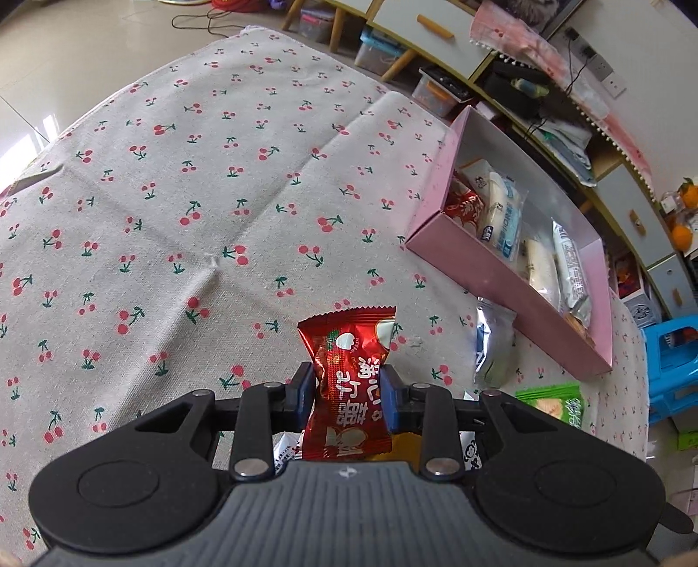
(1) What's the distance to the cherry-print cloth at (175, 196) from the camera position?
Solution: 7.1 in
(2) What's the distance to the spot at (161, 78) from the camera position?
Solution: 8.3 in
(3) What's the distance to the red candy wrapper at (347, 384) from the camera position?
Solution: 5.6 in
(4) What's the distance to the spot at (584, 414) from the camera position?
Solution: 10.1 in
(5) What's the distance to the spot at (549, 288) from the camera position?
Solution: 9.9 in
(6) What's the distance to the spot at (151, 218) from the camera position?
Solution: 6.7 in
